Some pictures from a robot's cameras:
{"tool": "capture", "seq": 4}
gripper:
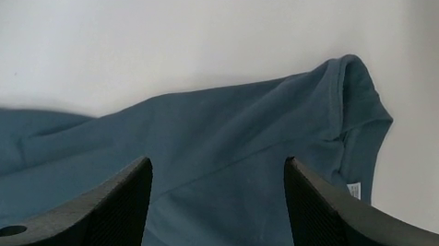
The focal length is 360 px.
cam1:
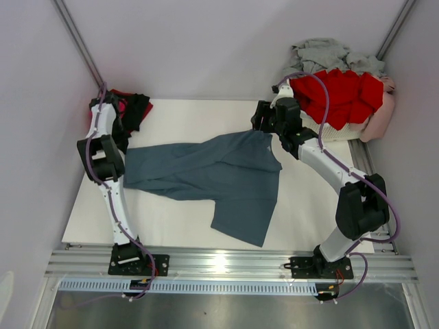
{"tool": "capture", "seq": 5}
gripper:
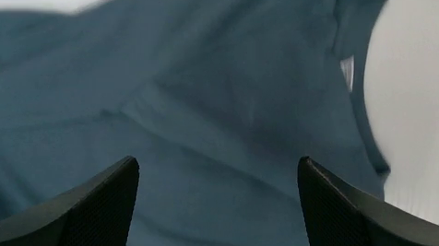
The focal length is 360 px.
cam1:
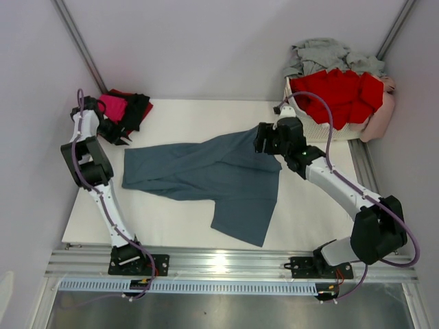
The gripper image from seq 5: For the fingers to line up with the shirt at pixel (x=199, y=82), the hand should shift 0.019 meters left.
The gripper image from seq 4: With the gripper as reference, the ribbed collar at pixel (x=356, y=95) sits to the right.
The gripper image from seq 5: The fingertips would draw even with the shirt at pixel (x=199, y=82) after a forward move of 0.156 meters.
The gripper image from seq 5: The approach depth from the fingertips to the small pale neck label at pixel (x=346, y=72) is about 0.146 meters.
